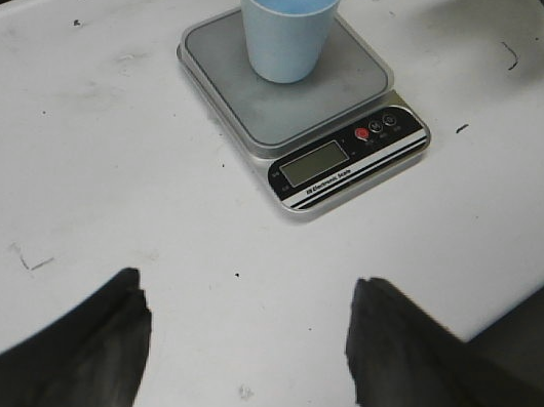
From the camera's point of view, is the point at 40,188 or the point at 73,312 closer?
the point at 73,312

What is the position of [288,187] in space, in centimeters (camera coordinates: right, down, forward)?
(1.3, -1.3, 38.8)

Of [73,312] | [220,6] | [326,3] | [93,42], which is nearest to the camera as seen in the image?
[73,312]

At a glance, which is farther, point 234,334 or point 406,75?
point 406,75

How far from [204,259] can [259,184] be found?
79 mm

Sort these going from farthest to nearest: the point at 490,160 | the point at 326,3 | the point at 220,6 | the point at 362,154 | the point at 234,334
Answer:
the point at 220,6
the point at 490,160
the point at 362,154
the point at 326,3
the point at 234,334

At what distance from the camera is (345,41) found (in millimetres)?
443

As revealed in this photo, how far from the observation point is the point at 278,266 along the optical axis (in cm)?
37.9

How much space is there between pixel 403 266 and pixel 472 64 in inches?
8.91

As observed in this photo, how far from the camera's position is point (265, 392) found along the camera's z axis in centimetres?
33.7

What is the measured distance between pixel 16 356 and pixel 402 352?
65 millimetres

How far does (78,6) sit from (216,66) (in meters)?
0.180

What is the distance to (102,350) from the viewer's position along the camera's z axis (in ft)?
0.290

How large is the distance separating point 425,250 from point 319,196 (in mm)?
92

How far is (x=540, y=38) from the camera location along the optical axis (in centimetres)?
50.8

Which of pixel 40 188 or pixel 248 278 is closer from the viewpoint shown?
pixel 248 278

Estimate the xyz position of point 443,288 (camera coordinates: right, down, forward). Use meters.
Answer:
(0.127, 0.063, 0.379)

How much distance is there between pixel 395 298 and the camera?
0.103m

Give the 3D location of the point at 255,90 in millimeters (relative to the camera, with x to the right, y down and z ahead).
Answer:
(-14, -93, 410)

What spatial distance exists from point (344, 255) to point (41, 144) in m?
0.265

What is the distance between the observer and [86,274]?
0.367m

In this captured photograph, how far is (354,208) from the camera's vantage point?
0.406m

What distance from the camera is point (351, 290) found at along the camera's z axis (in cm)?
37.4
